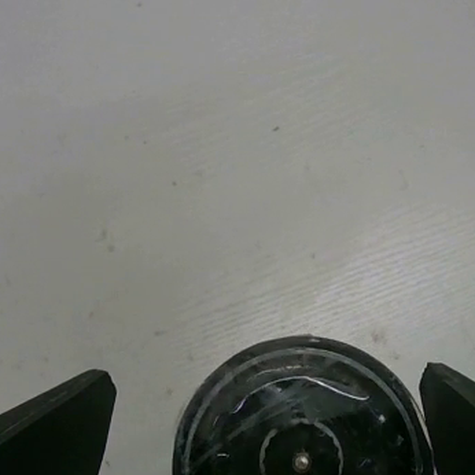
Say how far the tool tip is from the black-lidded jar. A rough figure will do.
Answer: Something like 0.03 metres.
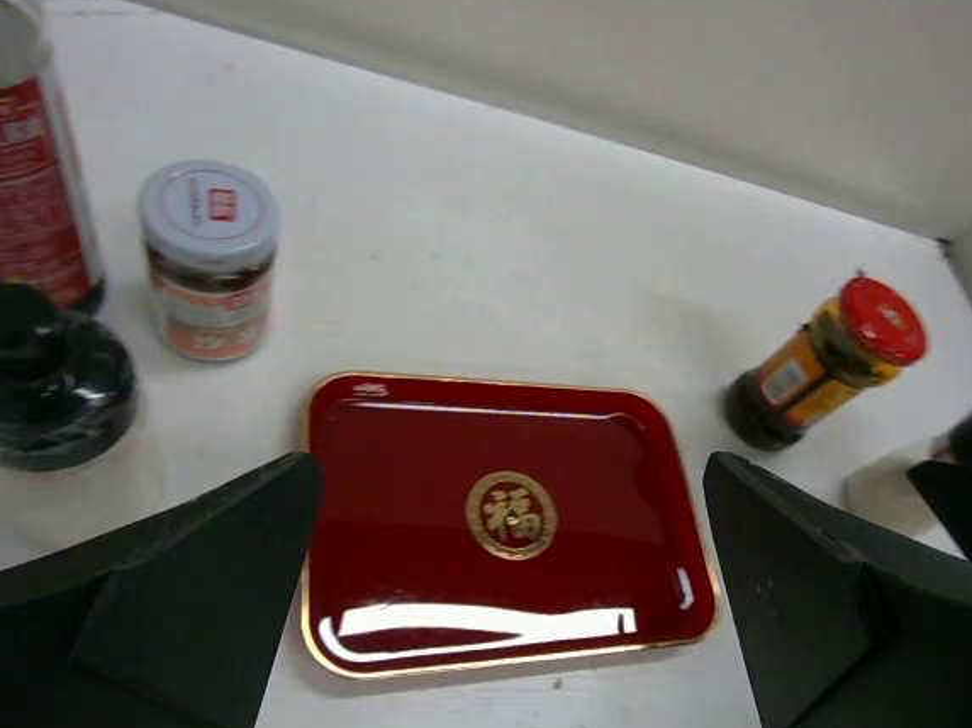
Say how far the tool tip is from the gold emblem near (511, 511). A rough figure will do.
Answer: Something like 0.25 metres.
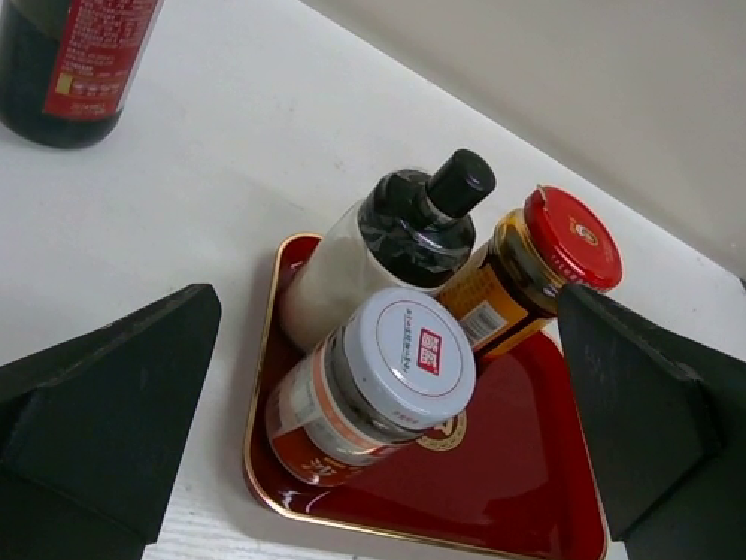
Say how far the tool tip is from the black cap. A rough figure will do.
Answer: Something like 0.12 metres.
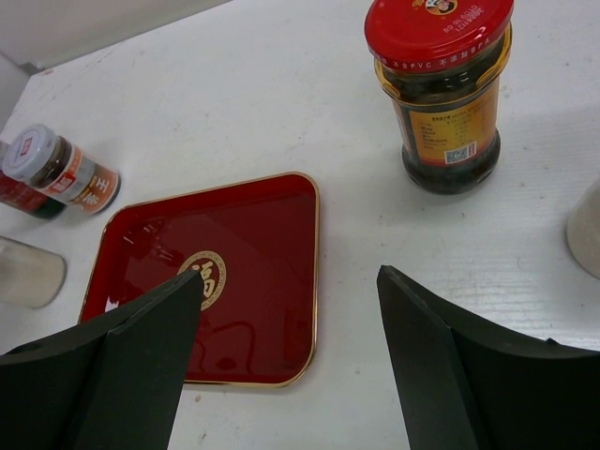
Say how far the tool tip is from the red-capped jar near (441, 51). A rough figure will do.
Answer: Something like 0.12 metres.
